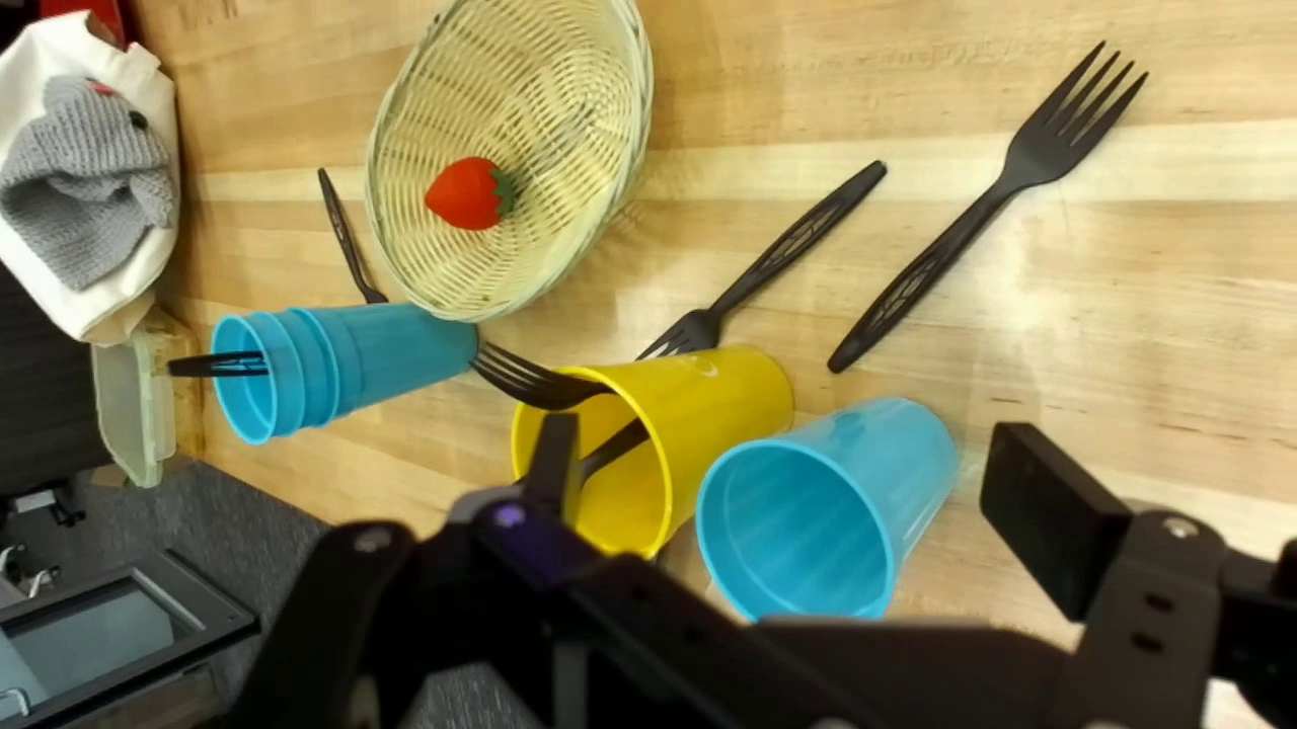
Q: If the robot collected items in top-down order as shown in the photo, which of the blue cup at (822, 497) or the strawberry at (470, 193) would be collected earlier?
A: the strawberry
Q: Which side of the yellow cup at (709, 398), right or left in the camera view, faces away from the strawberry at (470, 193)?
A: right
